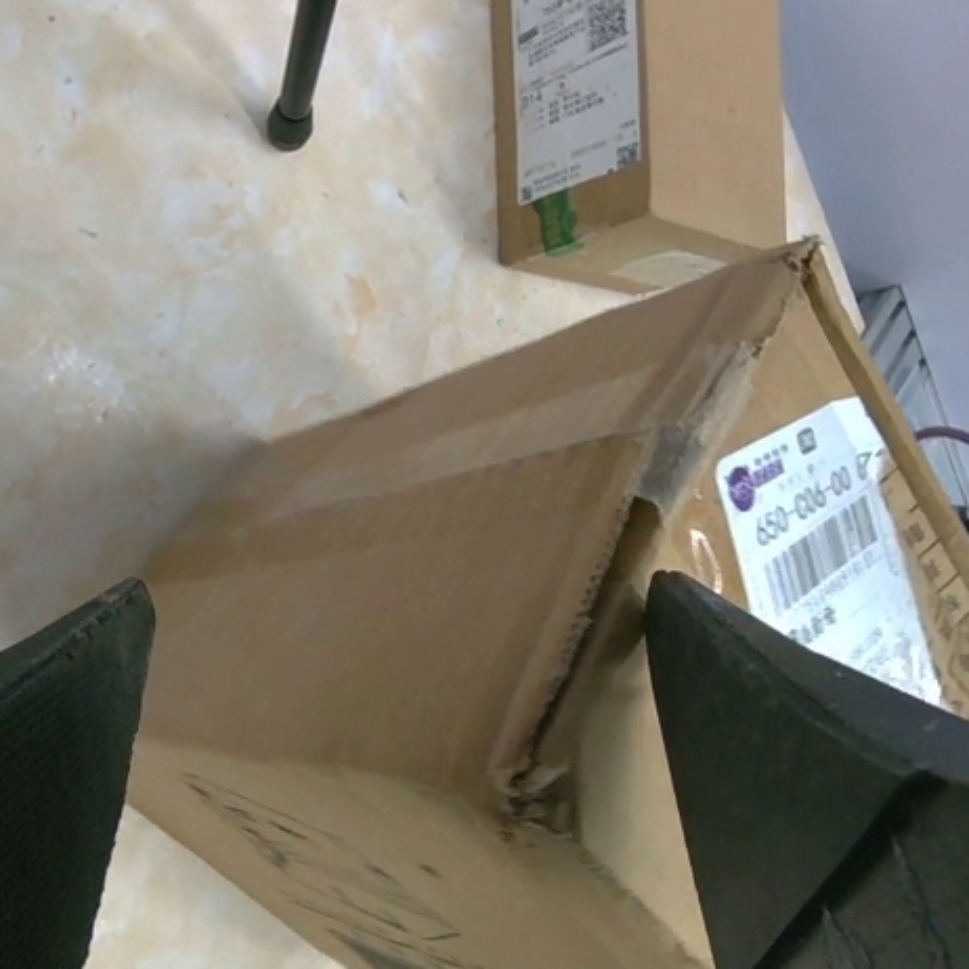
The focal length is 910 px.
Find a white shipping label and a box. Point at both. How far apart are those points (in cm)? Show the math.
White shipping label: at (575, 63), depth ≈ 43.0 cm
Box: at (638, 57), depth ≈ 40.3 cm
Difference across the image ≈ 2.5 cm
Depth difference = 43.0 − 40.3 = 2.7 cm
Distance = √(difference across the image² + depth difference²) = √(2.5² + 2.7²) = 3.7 cm
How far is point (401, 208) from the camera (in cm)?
43.4
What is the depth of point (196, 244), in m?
0.366
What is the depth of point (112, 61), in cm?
34.7
